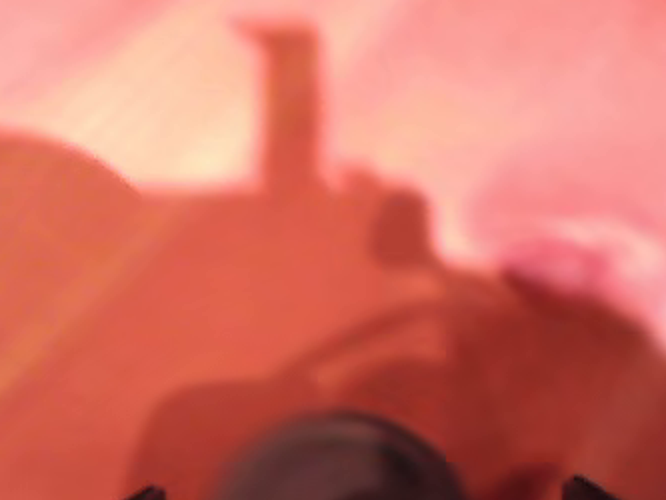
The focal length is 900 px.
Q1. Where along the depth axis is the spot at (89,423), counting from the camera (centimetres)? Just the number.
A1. 16.6

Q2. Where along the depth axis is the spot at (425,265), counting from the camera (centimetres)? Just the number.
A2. 19.0

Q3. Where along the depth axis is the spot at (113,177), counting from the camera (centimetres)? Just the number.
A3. 20.1

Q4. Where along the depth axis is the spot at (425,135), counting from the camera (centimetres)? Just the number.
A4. 21.2

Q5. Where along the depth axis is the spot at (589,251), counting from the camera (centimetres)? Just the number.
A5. 19.3

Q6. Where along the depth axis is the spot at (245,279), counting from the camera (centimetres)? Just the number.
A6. 18.7

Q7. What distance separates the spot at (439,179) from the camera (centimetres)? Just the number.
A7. 20.4

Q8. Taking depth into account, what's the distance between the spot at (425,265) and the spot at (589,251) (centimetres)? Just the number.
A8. 3.6

